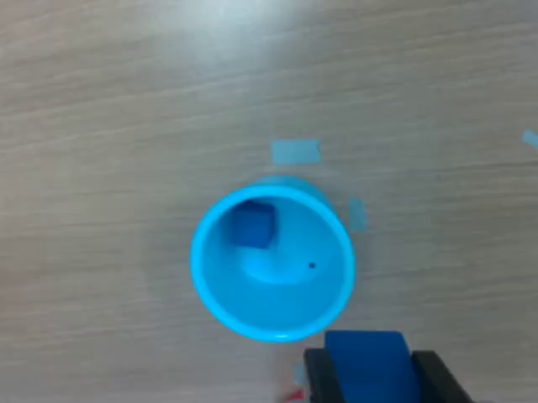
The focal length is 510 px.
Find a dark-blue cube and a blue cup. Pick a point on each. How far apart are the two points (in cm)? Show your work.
Dark-blue cube: at (253, 218), depth ≈ 34.7 cm
Blue cup: at (281, 291), depth ≈ 36.8 cm
Offset in the image plane ≈ 5.6 cm
Depth offset = 36.8 - 34.7 = 2.1 cm
Distance = √(offset in the image plane² + depth offset²) = √(5.6² + 2.1²) = 6.0 cm
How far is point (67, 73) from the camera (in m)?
0.365
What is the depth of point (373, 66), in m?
0.340
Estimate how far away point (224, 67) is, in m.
0.352
